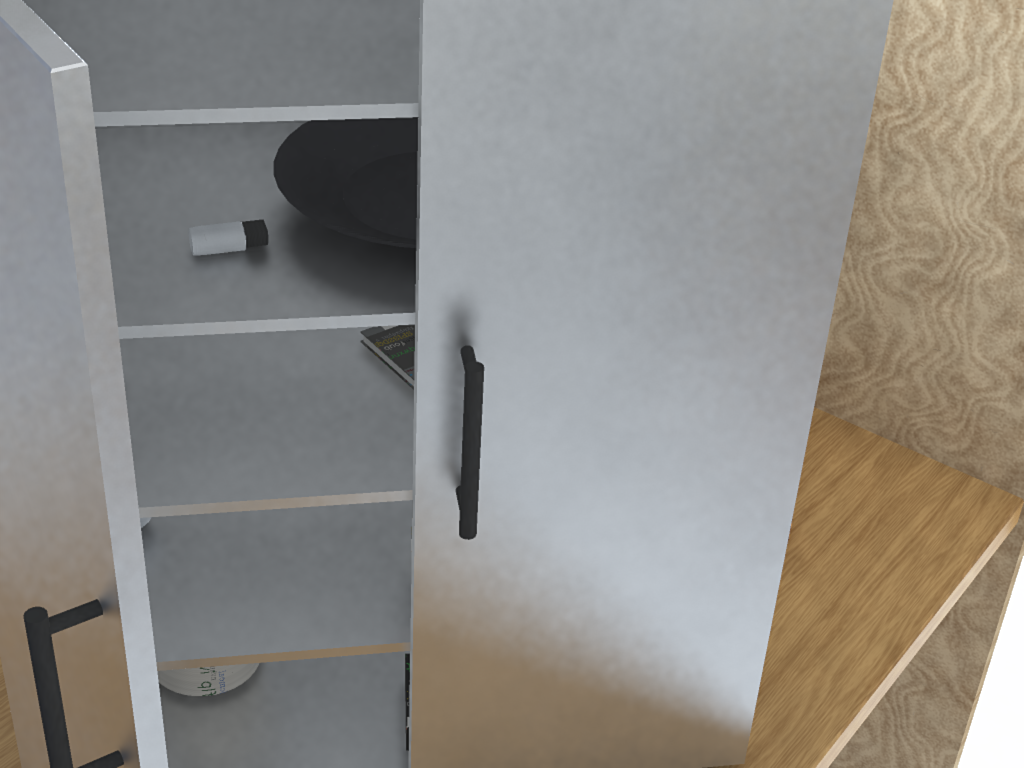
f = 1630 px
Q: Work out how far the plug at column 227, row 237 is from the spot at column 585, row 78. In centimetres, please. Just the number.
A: 25.4
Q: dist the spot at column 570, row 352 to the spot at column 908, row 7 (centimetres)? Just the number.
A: 55.2
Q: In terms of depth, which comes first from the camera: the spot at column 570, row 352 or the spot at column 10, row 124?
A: spot at column 10, row 124
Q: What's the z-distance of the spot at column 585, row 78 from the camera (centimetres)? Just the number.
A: 86.1
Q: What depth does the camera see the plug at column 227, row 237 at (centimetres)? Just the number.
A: 98.4
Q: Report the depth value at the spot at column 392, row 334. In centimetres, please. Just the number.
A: 115.1
